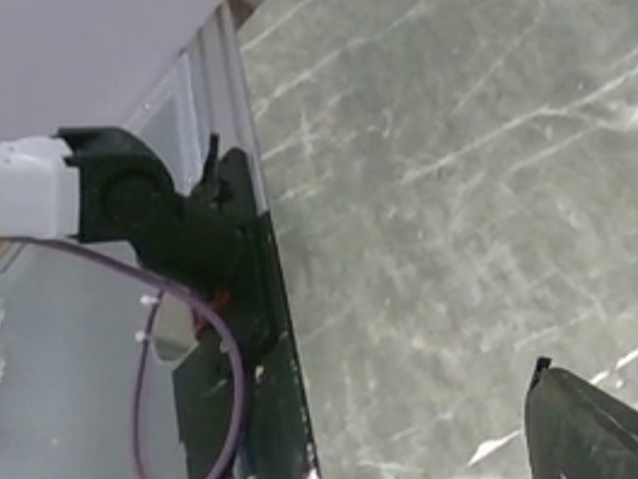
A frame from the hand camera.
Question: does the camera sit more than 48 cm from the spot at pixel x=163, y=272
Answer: Yes.

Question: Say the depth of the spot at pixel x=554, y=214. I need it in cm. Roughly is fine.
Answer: 50 cm.

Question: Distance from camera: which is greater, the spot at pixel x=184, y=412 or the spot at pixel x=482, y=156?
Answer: The spot at pixel x=184, y=412.

